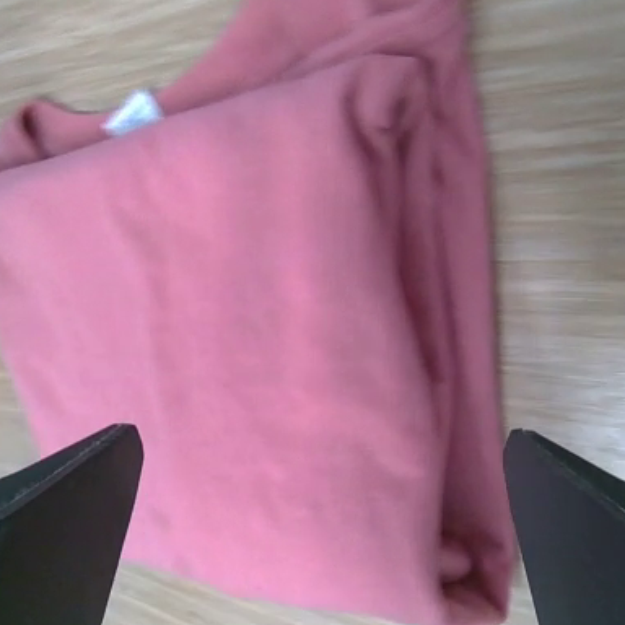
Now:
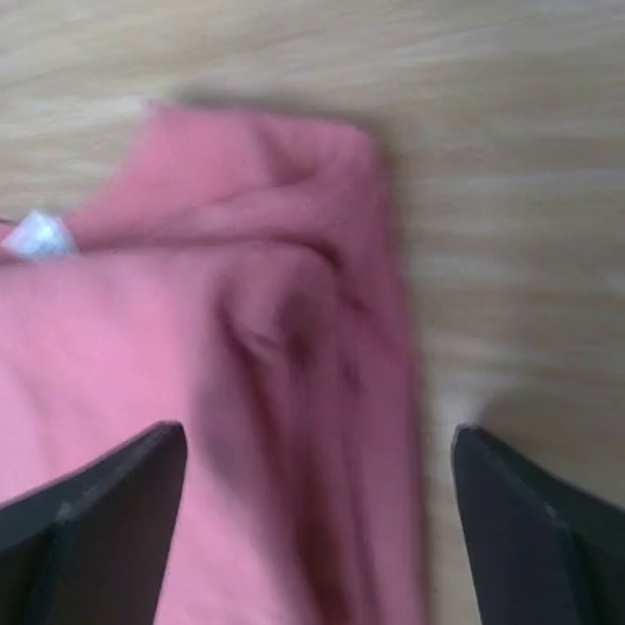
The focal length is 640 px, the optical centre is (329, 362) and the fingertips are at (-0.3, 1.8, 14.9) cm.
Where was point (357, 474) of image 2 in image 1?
[445, 257]
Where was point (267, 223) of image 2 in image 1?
[376, 46]
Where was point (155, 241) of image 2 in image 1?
[266, 84]
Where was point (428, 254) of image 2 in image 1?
[498, 69]
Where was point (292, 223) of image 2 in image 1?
[398, 42]
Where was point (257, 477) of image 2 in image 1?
[368, 252]
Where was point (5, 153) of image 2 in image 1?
[98, 49]
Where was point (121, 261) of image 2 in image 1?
[239, 96]
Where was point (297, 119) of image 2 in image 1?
out of view
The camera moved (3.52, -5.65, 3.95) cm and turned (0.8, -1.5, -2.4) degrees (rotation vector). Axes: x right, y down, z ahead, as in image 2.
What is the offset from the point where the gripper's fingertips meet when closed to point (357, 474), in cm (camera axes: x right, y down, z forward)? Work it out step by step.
Match in image 1: (445, 257)
Lens distortion: small
With the camera's turn undone = (445, 257) rotated by (-0.8, 1.5, 2.4) degrees = (466, 271)
Disparity in y = 271 - 474 = -203 px
Pixels from centre = 271 - 362 = -91 px
Depth = (focal length × move down - pixels from centre × move ahead) / disparity = (640 × (-5.65) - (-91) × 3.95) / (-203) = (-3616 - (-359.45)) / (-203) = -3256.55 / (-203) = 16.0 cm
Right of the camera = (x - centre x) × depth / focal length = (357 - 329) × 16.0 / 640 = 0.7 cm
Down from the camera = (y - centre y) × depth / focal length = (474 - 362) × 16.0 / 640 = 2.8 cm
Offset = (right, down, depth) - fingertips = (0.7, 2.8, 16.0) - (-0.3, 1.8, 14.9) = (1.0, 1.0, 1.1) cm
Between the fingers? maybe
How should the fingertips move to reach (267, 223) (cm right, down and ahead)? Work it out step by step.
Match in image 1: (376, 46)
Lens distortion: small
With the camera's turn undone = (376, 46) rotated by (-0.8, 1.5, 2.4) degrees = (405, 59)
Disparity in y = 59 - 223 = -164 px
Pixels from centre = 59 - 362 = -303 px
Depth = (focal length × move down - pixels from centre × move ahead) / disparity = (640 × (-5.65) - (-303) × 3.95) / (-164) = (-3616 - (-1196.85)) / (-164) = -2419.15 / (-164) = 14.8 cm
Right of the camera = (x - centre x) × depth / focal length = (267 - 329) × 14.8 / 640 = -1.4 cm
Down from the camera = (y - centre y) × depth / focal length = (223 - 362) × 14.8 / 640 = -3.2 cm
Offset = (right, down, depth) - fingertips = (-1.4, -3.2, 14.8) - (-0.3, 1.8, 14.9) = (-1.1, -5.0, -0.1) cm
Between the fingers? no
